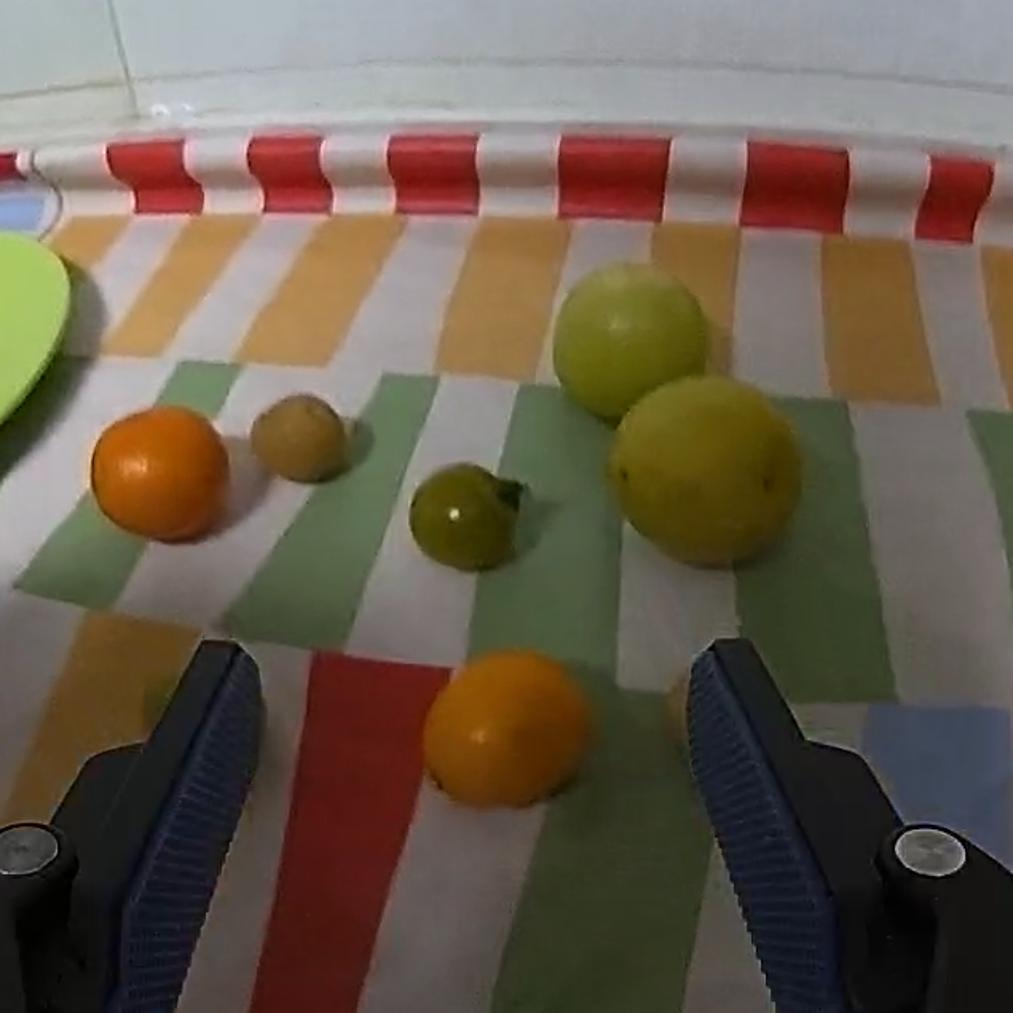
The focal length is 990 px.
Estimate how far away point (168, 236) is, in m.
0.429
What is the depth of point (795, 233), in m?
0.385
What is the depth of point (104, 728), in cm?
22.9
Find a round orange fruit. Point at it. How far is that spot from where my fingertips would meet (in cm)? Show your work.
Where the fingertips would meet: at (482, 667), depth ≈ 12.9 cm
Round orange fruit: at (509, 728), depth ≈ 19.6 cm
Forward = object depth − fingertip depth = 19.6 − 12.9 = 6.7 cm
Right of the fingertips ≈ 0.6 cm
Down from the fingertips ≈ 3.2 cm
Distance = √(forward² + right² + down²) = √(6.7² + 0.6² + 3.2²) = 7.4 cm
